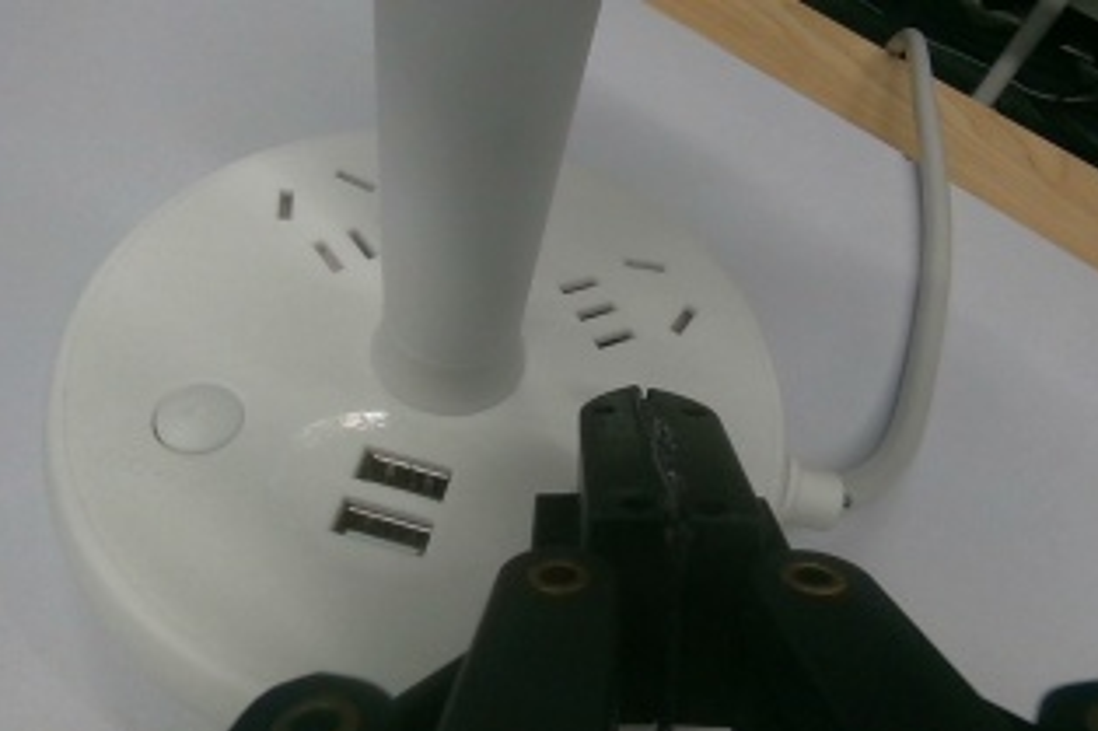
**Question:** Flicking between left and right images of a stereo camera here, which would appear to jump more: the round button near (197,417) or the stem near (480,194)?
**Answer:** the stem

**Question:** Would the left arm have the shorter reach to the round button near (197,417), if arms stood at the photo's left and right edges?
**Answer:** yes

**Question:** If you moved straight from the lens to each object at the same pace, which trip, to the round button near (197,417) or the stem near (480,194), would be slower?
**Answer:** the round button

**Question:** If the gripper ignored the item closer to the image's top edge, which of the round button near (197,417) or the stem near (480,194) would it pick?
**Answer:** the round button

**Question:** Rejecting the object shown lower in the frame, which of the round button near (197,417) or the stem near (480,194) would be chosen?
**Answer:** the stem

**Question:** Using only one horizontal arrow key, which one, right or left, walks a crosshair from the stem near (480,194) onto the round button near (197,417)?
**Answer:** left

